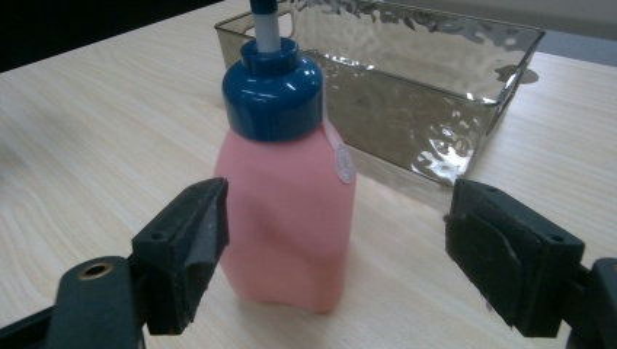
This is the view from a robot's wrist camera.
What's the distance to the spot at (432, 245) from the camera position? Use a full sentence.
Relative to the camera, the spot at (432, 245) sits at a depth of 8.3 in.

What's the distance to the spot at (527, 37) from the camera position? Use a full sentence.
Relative to the camera, the spot at (527, 37) sits at a depth of 11.0 in.

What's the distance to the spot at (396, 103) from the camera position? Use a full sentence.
Relative to the camera, the spot at (396, 103) sits at a depth of 8.9 in.

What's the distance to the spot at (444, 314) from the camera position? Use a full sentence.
Relative to the camera, the spot at (444, 314) sits at a depth of 7.0 in.

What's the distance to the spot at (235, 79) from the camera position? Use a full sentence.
Relative to the camera, the spot at (235, 79) sits at a depth of 4.3 in.

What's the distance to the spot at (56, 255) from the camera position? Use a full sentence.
Relative to the camera, the spot at (56, 255) sits at a depth of 8.5 in.

